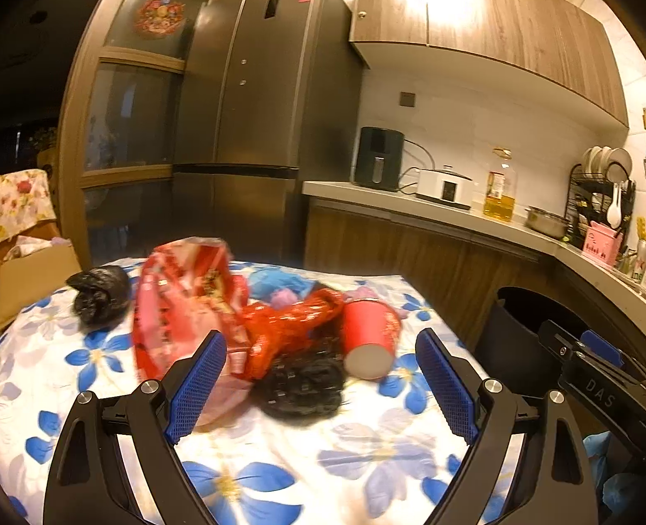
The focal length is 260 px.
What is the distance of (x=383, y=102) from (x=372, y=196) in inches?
31.44

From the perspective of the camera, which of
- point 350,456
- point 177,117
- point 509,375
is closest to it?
point 350,456

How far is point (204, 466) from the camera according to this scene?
135 mm

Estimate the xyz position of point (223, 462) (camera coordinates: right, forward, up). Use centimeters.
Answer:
(-7.8, 14.4, -15.6)

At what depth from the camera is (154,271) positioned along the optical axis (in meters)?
0.184

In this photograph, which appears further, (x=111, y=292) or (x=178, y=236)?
(x=178, y=236)

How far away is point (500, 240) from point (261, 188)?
0.878 meters

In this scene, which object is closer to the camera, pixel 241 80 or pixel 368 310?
pixel 368 310

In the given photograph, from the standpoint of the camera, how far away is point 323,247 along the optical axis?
3.338ft

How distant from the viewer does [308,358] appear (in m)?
0.200

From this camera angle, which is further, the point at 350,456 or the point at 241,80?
the point at 241,80

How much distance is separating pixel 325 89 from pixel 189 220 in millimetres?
856

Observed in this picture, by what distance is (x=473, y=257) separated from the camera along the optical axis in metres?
0.792

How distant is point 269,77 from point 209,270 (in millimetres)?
877

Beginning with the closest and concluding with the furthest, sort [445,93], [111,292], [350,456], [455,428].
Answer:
[455,428]
[350,456]
[111,292]
[445,93]

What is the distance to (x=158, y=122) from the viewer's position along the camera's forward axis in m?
0.990

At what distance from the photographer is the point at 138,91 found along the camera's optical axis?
0.790 meters

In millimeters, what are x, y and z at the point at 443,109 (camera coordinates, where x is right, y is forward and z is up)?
(663, 1122, 843)

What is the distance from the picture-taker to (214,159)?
37.22 inches

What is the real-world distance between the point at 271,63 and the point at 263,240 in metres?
0.694

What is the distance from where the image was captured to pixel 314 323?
0.267m

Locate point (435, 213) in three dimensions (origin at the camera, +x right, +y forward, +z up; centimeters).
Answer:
(37.8, 79.3, 16.7)

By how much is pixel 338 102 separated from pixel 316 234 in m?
0.647
